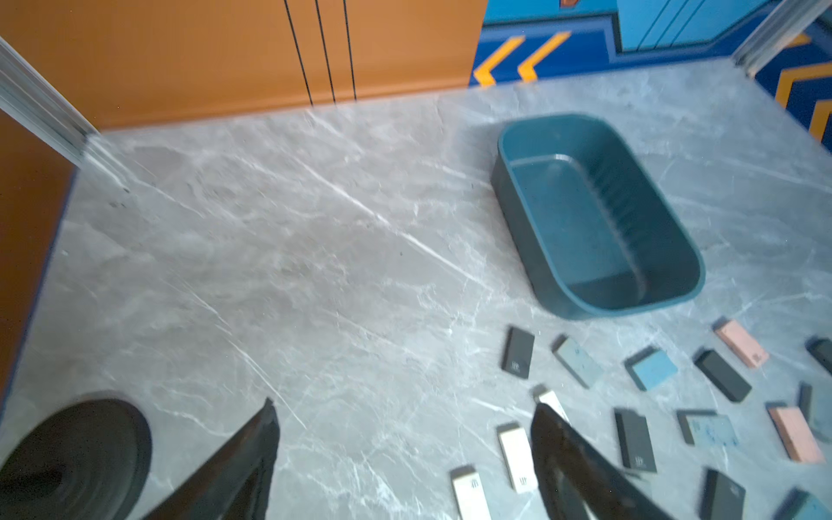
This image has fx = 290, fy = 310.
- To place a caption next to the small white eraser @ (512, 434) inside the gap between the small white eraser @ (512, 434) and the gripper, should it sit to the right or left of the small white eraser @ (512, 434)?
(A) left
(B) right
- A
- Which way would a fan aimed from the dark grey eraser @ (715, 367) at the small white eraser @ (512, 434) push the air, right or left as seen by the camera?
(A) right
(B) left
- B
